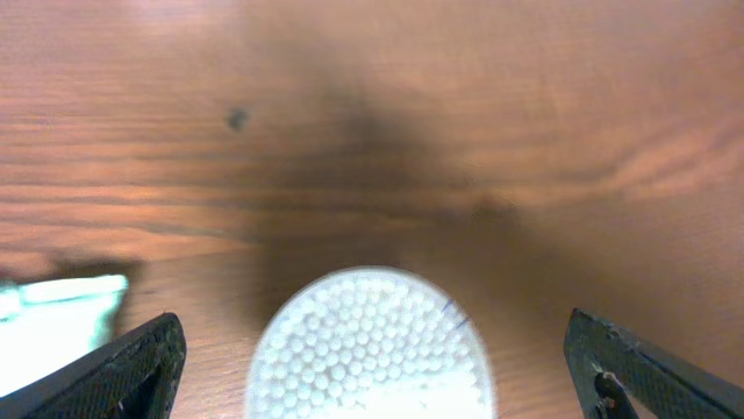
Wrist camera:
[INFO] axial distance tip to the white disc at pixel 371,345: 2.7 cm.
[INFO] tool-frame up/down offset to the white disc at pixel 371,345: 2.6 cm down.
